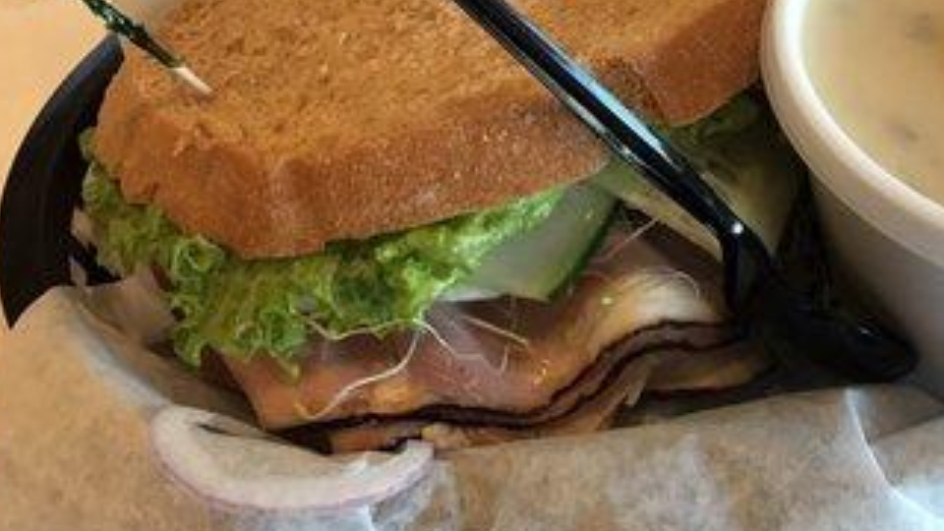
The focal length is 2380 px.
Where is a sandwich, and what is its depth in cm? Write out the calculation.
Location: (449, 166)
Opposite edges: (107, 266), (756, 72)
Size in pixels = √((756 - 107)² + (266 - 72)²) = 677 px
True size ≈ 13.6 cm
Depth = focal length × true size / size in pixels = 2380 × 13.6 / 677 = 47.8 cm
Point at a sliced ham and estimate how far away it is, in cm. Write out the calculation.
Location: (511, 358)
Opposite edges: (264, 417), (724, 305)
Size in pixels = √((724 - 264)² + (417 - 305)²) = 473 px
True size ≈ 9.5 cm
Depth = focal length × true size / size in pixels = 2380 × 9.5 / 473 = 47.8 cm
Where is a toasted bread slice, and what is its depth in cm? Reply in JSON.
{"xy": [426, 72], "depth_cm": 48.0}
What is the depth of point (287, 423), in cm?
46.6
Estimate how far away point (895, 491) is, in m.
0.441
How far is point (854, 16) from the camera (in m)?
0.473
